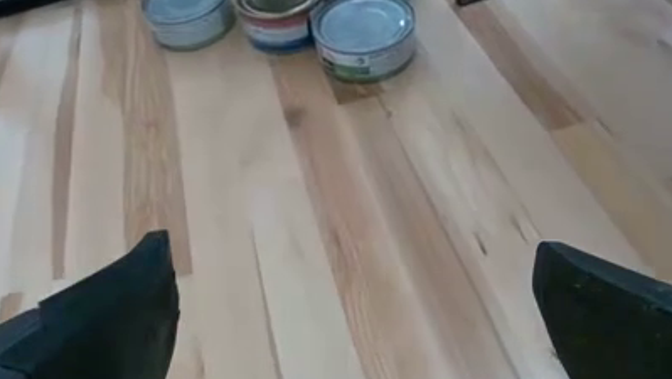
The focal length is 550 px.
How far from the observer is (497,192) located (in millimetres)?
369

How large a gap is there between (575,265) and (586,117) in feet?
1.125

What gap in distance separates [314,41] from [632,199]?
284 millimetres

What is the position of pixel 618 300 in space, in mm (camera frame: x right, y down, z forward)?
(43, 17, 84)

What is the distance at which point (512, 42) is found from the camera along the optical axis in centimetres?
46.2

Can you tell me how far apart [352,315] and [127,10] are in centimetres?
43.2

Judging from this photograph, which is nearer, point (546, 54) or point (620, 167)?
point (620, 167)

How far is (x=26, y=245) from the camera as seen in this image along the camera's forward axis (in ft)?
1.281

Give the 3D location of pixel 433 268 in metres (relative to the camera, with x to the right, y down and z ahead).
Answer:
(0.060, 0.049, 0.340)

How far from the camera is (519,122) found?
15.99 inches

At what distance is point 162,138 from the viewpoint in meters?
0.442

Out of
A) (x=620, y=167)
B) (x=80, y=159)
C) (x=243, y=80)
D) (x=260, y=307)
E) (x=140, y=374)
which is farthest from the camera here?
(x=243, y=80)

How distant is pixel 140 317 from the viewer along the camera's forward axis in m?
0.084

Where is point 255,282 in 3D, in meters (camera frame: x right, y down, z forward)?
(-0.052, 0.059, 0.349)

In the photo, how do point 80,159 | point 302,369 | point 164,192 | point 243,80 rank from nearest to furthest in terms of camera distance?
point 302,369 < point 164,192 < point 80,159 < point 243,80

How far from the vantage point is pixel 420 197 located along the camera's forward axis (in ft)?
1.226

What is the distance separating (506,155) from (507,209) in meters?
0.047

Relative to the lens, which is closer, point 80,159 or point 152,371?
point 152,371

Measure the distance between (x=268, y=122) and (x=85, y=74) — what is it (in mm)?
209

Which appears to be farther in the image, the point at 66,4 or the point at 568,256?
the point at 66,4

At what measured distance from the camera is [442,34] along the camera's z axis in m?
0.480

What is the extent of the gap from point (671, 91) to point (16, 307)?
489 millimetres

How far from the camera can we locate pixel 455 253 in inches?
13.59
